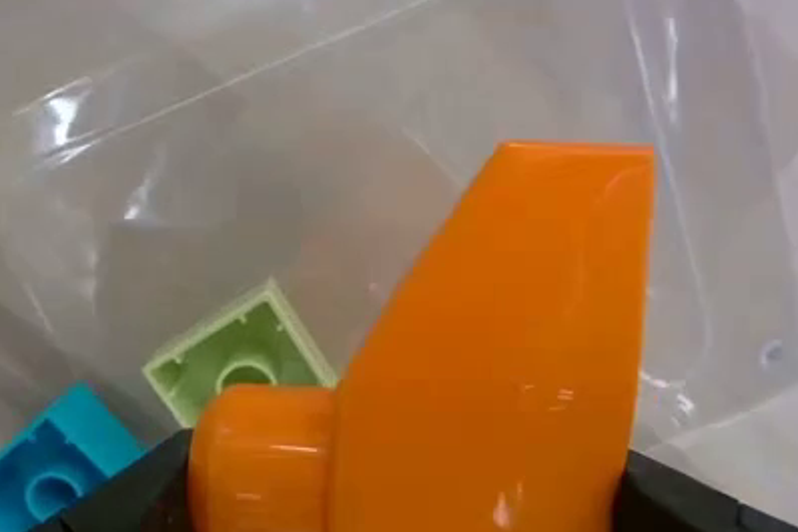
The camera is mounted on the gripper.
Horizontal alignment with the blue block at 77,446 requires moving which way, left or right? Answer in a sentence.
Measured against the claw, the blue block at 77,446 lies left.
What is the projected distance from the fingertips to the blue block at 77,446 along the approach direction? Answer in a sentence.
The approach-axis offset between the TCP and the blue block at 77,446 is 1.4 inches.
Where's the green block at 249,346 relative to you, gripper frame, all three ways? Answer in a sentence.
The arm brings its fingertips to the green block at 249,346 by translating the gripper 1.1 inches left, 0.3 inches up and 1.5 inches forward.
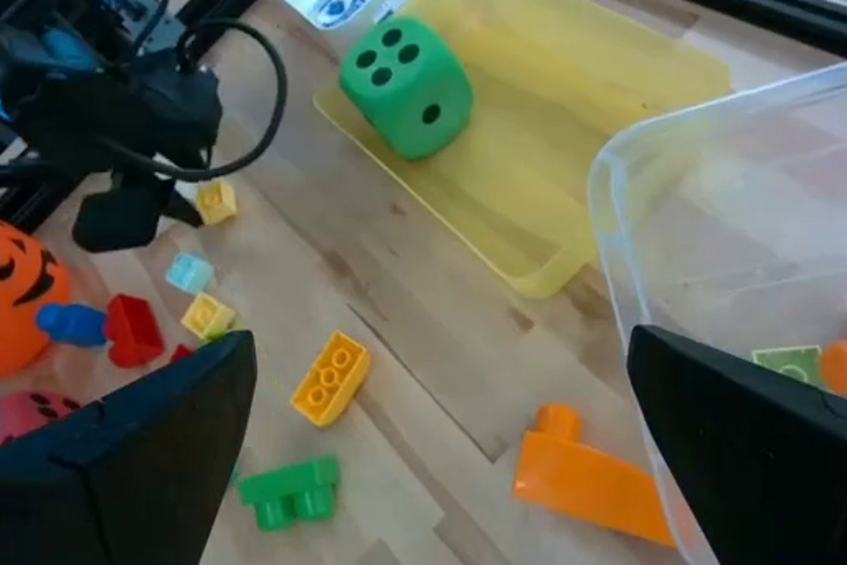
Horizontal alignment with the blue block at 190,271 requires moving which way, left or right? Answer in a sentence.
Measured against the claw, the blue block at 190,271 lies left.
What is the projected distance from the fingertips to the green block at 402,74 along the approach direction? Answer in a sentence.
The approach-axis offset between the TCP and the green block at 402,74 is 12.5 inches.
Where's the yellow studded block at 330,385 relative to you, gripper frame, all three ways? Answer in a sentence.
The arm brings its fingertips to the yellow studded block at 330,385 by translating the gripper 2.5 inches left, 6.3 inches down and 9.2 inches forward.
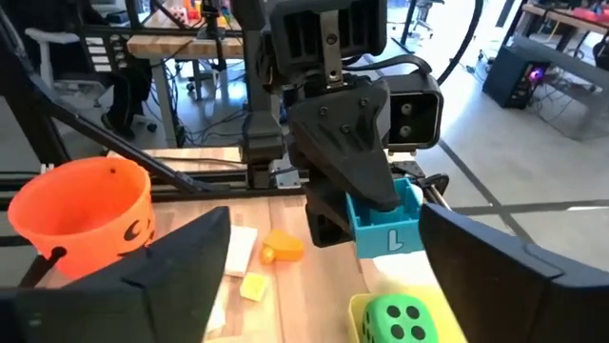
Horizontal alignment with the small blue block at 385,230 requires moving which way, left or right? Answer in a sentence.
Measured against the claw, the small blue block at 385,230 lies right.
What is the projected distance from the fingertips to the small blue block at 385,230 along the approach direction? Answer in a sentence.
The approach-axis offset between the TCP and the small blue block at 385,230 is 0.8 inches.
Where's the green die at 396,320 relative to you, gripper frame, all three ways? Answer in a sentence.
The arm brings its fingertips to the green die at 396,320 by translating the gripper 4.2 inches right, 10.1 inches down and 7.8 inches forward.
